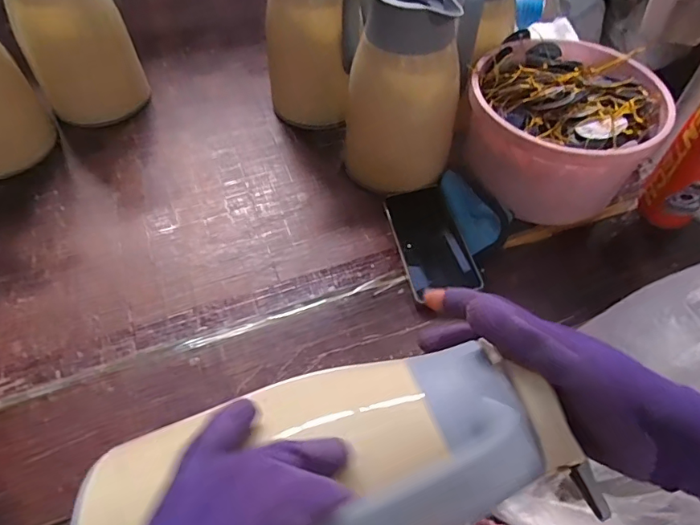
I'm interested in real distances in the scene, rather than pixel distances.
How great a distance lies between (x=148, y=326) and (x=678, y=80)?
1091 mm

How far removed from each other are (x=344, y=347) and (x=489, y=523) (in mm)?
220

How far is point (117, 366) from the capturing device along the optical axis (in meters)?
0.498

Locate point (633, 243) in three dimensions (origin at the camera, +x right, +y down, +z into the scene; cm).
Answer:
(35.3, -2.4, 60.6)

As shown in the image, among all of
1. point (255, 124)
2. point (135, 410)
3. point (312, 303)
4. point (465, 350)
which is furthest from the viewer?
point (255, 124)

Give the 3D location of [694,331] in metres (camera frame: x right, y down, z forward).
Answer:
(0.281, 0.056, 0.397)

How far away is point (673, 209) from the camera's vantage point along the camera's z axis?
1.919 ft

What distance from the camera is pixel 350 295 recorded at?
551 millimetres

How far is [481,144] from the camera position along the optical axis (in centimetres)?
58.6

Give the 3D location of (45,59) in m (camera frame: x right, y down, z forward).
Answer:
(-0.399, -0.266, 0.645)

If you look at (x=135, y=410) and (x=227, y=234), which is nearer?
(x=135, y=410)

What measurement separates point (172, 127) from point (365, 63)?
0.330 metres

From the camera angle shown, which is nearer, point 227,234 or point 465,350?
point 465,350

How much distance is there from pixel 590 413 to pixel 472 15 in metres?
0.485

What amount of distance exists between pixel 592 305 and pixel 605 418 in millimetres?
357

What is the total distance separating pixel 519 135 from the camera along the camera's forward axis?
1.704 ft

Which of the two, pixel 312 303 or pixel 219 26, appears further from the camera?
pixel 219 26

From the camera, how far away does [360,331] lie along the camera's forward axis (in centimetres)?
52.5

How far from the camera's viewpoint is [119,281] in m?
0.557

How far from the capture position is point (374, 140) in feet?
1.968

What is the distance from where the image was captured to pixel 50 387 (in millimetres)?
483

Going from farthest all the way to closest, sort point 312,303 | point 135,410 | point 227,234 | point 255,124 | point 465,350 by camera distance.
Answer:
point 255,124 → point 227,234 → point 312,303 → point 135,410 → point 465,350

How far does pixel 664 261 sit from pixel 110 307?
2.119 ft
